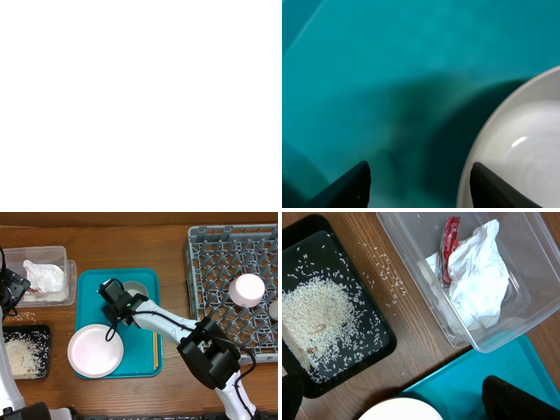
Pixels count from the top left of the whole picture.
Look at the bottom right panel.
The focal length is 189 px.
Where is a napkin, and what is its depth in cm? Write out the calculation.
Location: (480, 275)
Endpoints: (470, 237), (486, 327)
Size in the image = √((486 - 470)² + (327 - 237)²) = 91 px
True size ≈ 16.6 cm
Distance = focal length × true size / size in the image = 189 × 16.6 / 91 = 34.5 cm
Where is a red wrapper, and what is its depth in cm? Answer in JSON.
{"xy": [450, 241], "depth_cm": 34.1}
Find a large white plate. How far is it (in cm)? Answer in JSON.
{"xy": [396, 412], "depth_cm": 34.6}
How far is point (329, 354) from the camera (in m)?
0.348
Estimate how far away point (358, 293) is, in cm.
35.3
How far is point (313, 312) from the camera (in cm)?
34.4
